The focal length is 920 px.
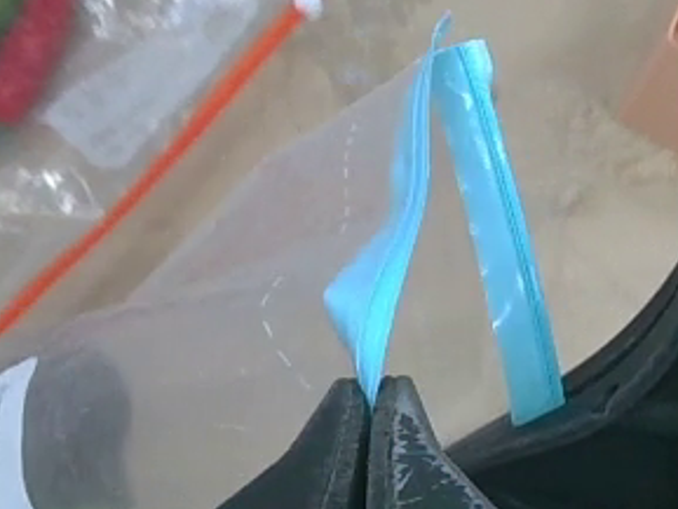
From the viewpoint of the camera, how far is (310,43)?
55.2cm

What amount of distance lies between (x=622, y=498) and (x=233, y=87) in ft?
1.14

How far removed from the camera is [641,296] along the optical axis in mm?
503

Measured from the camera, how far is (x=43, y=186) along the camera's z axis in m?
0.50

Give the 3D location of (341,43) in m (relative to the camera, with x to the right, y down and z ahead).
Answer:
(0.002, -0.128, 0.554)

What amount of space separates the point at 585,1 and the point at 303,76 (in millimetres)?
194

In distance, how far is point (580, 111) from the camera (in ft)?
1.79

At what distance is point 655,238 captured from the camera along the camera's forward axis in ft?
1.70

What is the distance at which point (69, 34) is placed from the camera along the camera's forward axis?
1.694 ft

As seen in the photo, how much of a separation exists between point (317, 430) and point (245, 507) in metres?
0.03

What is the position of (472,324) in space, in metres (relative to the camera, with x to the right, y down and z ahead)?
(0.073, 0.038, 0.490)

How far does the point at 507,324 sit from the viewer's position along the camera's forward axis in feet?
0.67

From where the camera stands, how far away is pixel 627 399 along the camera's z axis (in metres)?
0.18

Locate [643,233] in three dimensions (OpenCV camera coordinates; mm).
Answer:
(178, -12, 518)

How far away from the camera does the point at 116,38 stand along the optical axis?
1.751ft

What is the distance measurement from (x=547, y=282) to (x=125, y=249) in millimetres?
229

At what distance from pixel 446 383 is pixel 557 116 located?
0.599 ft

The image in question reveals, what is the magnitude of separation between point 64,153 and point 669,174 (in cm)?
34.6
